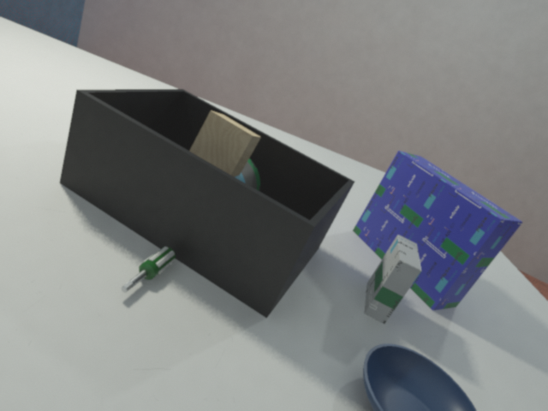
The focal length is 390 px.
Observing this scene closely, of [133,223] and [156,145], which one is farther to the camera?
[133,223]

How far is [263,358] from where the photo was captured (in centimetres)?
36.7

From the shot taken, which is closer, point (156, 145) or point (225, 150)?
point (156, 145)

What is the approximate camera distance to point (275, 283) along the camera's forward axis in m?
0.40

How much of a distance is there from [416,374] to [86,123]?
0.45 m

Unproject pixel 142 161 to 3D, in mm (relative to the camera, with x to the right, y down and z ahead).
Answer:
(-141, -47, 422)

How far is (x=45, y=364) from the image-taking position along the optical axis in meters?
0.28

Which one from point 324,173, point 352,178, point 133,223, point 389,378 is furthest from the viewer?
point 352,178

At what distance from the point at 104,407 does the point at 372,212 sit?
506 millimetres

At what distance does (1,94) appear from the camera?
621 millimetres

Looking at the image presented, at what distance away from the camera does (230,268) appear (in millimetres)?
416

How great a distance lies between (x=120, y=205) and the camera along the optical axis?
1.478 ft

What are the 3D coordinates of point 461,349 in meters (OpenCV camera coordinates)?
(0.243, 0.188, 0.510)

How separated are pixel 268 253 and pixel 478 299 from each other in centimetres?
45.7

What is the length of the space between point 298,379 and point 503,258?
2.474 feet

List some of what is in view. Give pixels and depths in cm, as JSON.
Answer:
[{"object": "block", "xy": [224, 143], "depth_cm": 44.3}, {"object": "box", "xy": [437, 226], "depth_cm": 57.3}, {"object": "screwdriver", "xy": [151, 267], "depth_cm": 38.6}]

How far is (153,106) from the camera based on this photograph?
1.814 feet

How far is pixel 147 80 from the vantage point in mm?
1017
